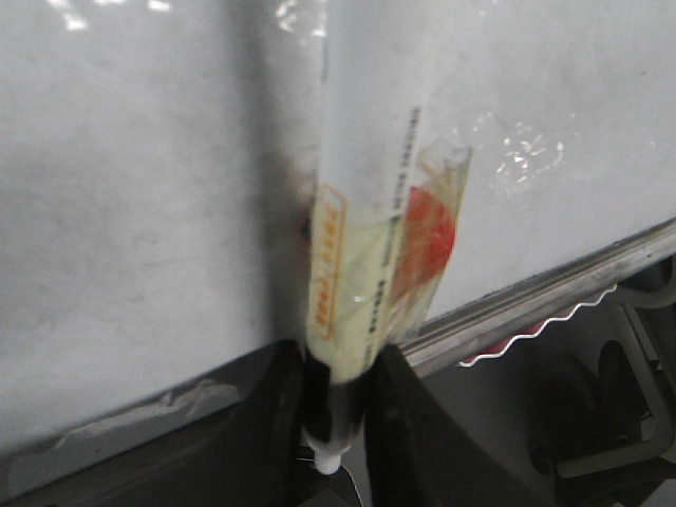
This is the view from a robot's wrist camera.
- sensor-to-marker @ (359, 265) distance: 85 millimetres
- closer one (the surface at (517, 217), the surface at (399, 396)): the surface at (399, 396)
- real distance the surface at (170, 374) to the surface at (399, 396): 56 millimetres
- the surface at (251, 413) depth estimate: 83 millimetres
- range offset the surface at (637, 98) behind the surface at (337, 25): 108 millimetres
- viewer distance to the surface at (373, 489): 100 millimetres
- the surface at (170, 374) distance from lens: 117 millimetres
